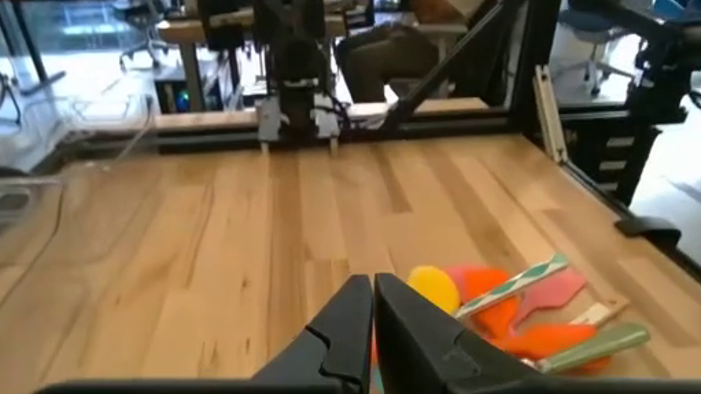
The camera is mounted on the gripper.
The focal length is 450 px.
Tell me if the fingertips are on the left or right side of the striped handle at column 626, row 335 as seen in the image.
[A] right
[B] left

[B]

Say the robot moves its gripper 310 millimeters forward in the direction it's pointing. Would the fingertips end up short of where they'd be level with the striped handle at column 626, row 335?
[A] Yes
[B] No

[B]

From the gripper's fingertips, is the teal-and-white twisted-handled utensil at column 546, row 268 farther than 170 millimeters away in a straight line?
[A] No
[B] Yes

[B]

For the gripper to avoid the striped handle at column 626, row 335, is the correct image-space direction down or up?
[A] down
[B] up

[B]

